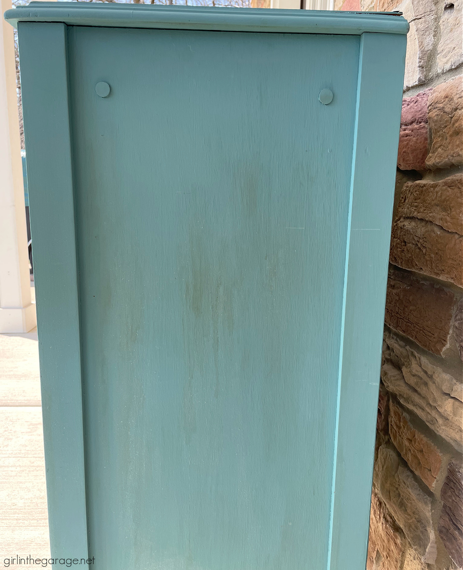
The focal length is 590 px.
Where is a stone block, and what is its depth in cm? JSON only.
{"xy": [405, 502], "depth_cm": 89.5}
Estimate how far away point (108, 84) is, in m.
0.70
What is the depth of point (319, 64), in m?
0.71
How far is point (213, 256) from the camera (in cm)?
74.1
